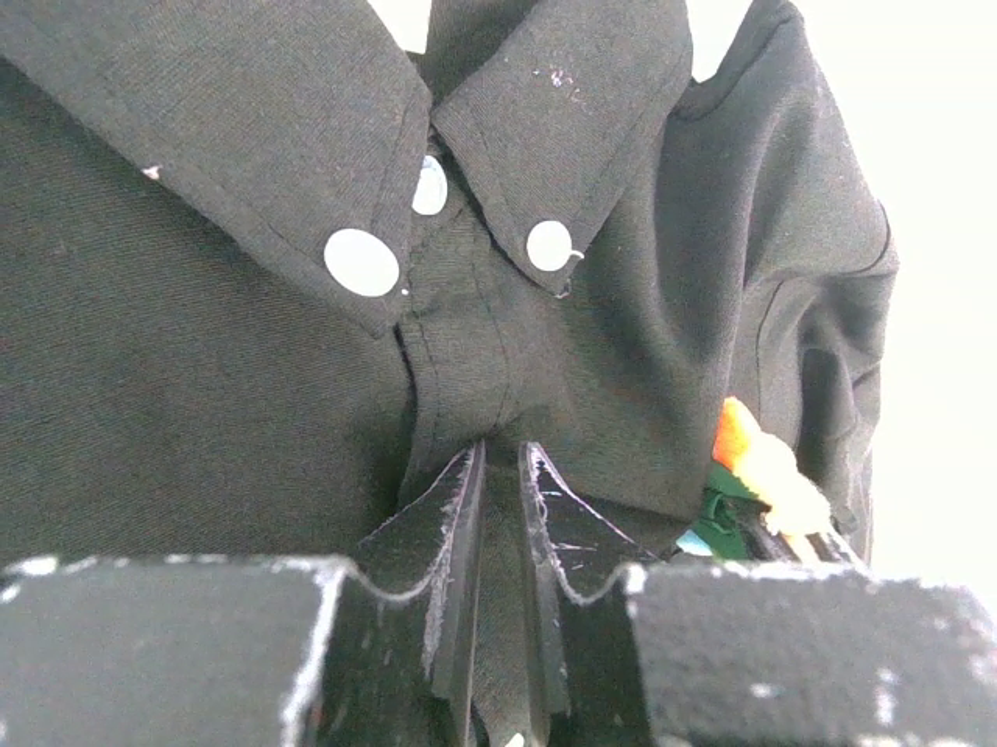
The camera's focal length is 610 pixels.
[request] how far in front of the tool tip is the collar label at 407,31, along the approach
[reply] The collar label at 407,31: 4.6 cm.
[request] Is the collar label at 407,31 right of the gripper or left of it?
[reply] Going by the photo, left.
